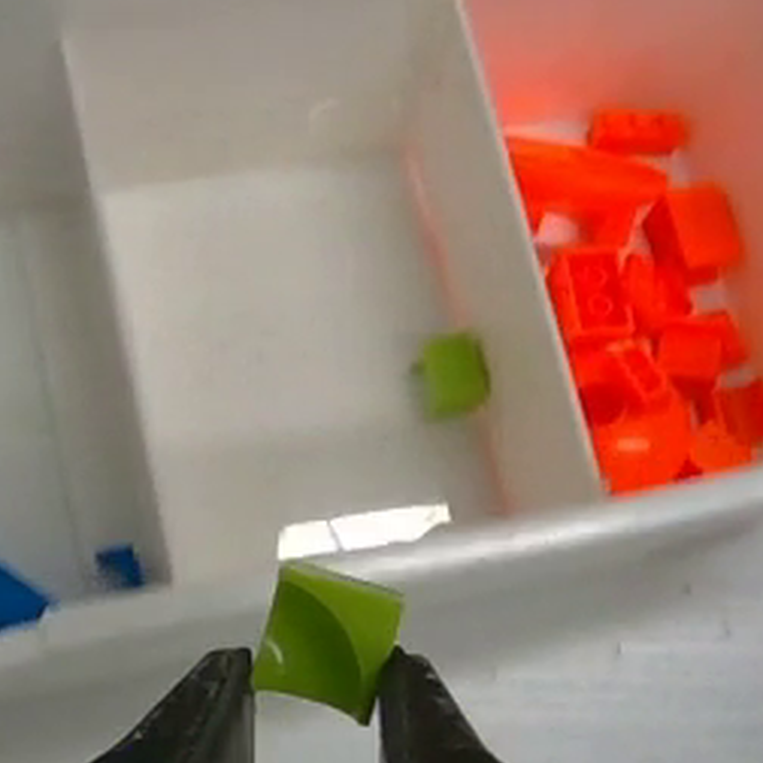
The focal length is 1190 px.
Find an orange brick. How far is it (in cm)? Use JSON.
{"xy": [688, 222], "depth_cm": 31.2}
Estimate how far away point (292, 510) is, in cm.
29.7
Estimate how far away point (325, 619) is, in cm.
14.6
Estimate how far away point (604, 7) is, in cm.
28.6
